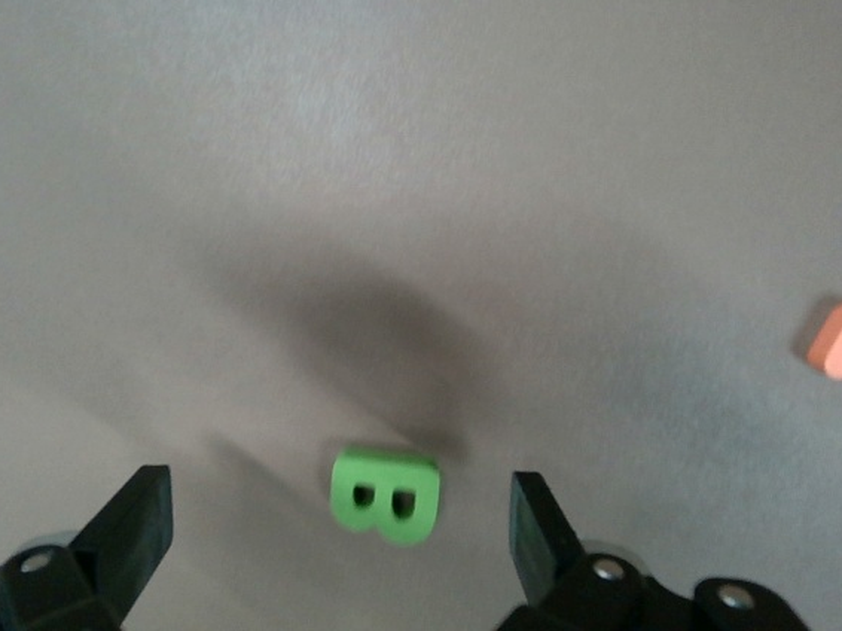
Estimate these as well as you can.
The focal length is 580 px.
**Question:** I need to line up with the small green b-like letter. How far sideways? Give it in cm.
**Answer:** That's 1.2cm to the right.

